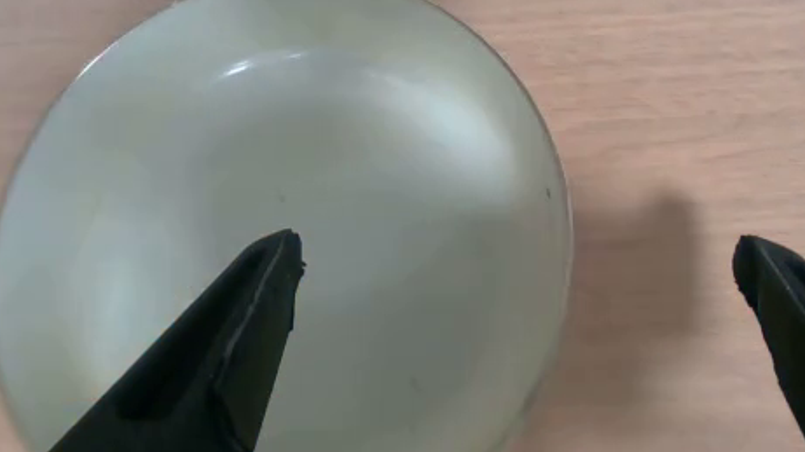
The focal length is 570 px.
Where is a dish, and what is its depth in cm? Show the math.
Position in the image: (325, 159)
Endpoints: (37, 133), (540, 380)
Apparent size = √((540 − 37)² + (380 − 133)²) = 560 px
Actual size ≈ 16.3 cm
Distance = focal length × actual size ÷ apparent size = 570 × 16.3 ÷ 560 = 16.6 cm
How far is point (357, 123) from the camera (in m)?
0.18
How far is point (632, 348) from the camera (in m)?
0.15
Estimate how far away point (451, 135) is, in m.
0.17
